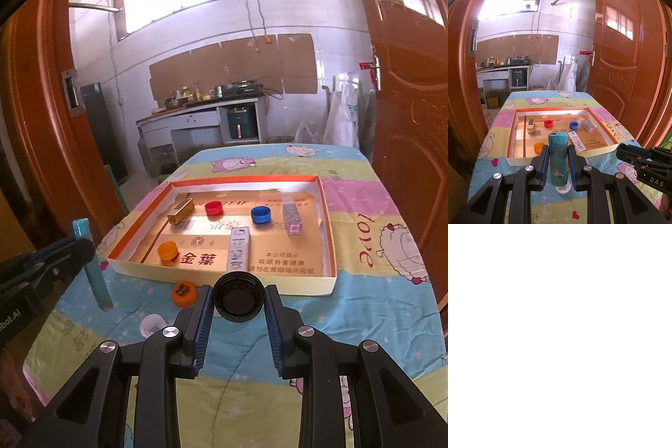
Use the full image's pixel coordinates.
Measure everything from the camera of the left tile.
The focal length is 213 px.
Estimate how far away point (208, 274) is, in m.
0.225
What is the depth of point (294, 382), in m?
0.149
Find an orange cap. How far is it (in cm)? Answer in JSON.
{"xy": [167, 251], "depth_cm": 29.2}
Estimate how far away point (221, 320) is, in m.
0.210
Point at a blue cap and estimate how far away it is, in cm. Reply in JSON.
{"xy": [261, 214], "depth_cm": 32.2}
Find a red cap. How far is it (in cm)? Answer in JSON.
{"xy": [214, 208], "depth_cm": 34.9}
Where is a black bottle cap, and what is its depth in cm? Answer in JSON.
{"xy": [239, 296], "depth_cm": 12.2}
